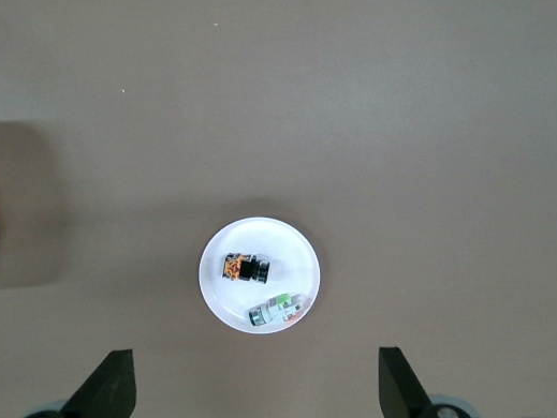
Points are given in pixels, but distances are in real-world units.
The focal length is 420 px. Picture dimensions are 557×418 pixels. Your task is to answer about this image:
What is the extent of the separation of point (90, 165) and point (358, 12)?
1.502 feet

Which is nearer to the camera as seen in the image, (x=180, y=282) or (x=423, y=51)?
(x=423, y=51)

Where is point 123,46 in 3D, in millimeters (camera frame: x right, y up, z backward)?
(-226, 238, -604)

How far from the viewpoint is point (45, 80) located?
0.61 meters

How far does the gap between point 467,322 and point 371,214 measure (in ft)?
0.77

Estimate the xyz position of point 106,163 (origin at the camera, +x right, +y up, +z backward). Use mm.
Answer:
(-261, 69, -631)

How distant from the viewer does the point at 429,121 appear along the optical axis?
0.61 m

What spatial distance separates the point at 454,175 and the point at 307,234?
9.41 inches

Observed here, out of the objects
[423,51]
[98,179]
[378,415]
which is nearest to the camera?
[423,51]

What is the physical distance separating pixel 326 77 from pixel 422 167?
0.642 feet

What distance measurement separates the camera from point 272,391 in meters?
0.68

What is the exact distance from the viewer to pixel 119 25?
60.0cm

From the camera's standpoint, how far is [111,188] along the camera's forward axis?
63.6cm

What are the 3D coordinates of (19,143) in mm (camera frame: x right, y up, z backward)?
(-393, 100, -629)

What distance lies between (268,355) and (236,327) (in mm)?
77

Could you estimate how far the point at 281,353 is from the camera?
66.9 centimetres

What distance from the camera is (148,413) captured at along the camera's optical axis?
2.264 ft

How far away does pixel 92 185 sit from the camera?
63.6 centimetres

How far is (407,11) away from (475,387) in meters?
0.60

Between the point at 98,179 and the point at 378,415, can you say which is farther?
the point at 378,415

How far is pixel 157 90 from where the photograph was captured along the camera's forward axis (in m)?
0.61

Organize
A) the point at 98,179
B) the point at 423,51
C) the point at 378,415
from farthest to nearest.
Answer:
the point at 378,415
the point at 98,179
the point at 423,51

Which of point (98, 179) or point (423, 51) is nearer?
point (423, 51)
